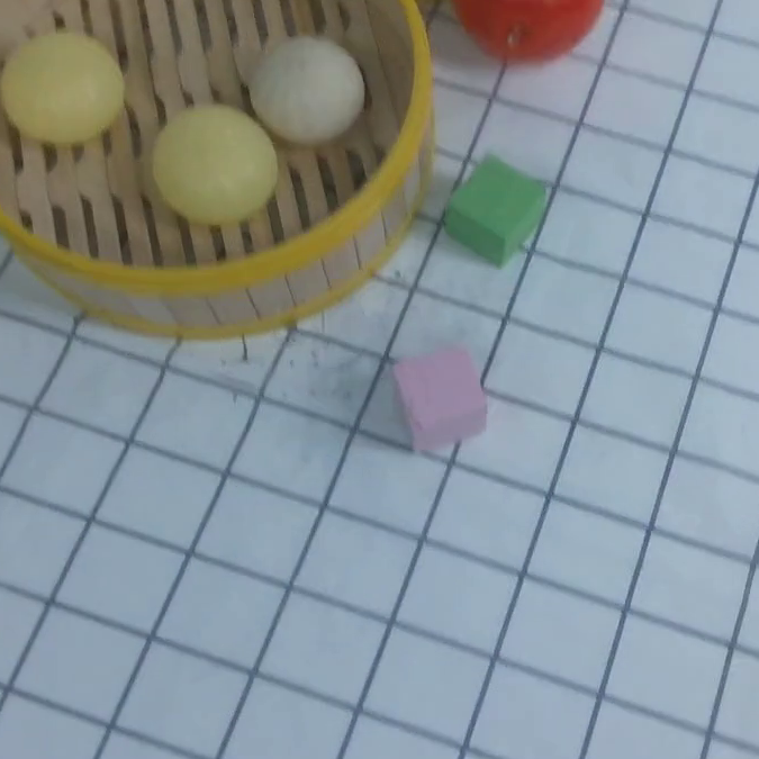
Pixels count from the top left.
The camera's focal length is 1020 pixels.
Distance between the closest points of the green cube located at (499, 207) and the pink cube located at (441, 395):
6.1 cm
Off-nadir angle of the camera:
22°
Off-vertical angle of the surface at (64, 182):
87°
